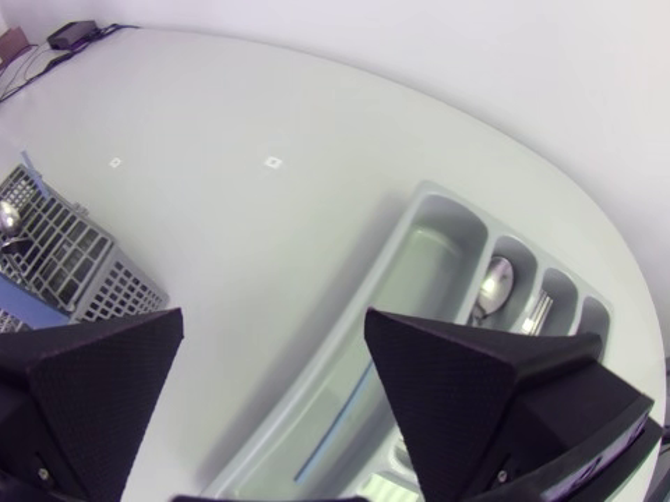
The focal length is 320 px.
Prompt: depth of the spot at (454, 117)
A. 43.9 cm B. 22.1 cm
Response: A

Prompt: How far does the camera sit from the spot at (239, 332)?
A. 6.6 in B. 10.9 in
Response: B

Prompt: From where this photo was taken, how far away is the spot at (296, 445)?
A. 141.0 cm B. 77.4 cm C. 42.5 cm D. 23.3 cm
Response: D

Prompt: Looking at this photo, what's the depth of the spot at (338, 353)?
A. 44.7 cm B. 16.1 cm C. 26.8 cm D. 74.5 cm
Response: C

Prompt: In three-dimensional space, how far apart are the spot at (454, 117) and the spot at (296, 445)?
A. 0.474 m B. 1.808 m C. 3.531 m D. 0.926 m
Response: A

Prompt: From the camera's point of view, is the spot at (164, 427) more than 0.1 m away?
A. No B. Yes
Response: B

